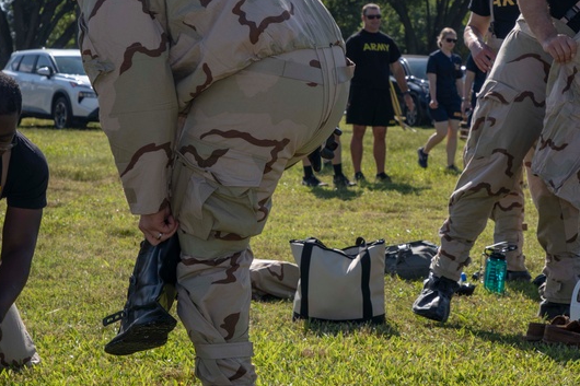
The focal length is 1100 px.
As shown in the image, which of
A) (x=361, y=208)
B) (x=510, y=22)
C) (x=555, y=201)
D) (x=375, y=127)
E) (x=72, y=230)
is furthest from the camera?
(x=375, y=127)

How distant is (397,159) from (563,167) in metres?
10.3

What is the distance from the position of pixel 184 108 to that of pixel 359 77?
8964 millimetres

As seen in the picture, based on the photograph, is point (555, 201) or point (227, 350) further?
point (555, 201)

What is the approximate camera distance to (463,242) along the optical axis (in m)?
5.59

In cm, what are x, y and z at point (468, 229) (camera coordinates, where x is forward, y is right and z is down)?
(557, 90, 18)

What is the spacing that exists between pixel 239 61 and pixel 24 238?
148 cm

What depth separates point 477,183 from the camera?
18.2ft

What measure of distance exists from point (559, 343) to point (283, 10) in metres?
2.44

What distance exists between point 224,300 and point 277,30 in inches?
34.0

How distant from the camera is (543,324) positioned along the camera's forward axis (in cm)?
519

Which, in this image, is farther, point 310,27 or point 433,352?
point 433,352

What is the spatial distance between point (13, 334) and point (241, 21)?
1.89 m

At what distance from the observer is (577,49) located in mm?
5239

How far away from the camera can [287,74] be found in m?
3.38

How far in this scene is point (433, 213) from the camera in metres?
10.0

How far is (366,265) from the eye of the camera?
5.43m

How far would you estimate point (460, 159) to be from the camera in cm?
1583

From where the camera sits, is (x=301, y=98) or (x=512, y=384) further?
(x=512, y=384)

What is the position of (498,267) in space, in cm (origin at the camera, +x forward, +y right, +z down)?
(640, 120, 43)

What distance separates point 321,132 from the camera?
3601 mm

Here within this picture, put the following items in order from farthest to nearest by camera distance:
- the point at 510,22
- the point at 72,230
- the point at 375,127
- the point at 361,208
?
1. the point at 375,127
2. the point at 361,208
3. the point at 72,230
4. the point at 510,22

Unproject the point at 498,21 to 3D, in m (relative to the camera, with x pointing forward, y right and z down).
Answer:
(6.91, 1.31, -1.08)
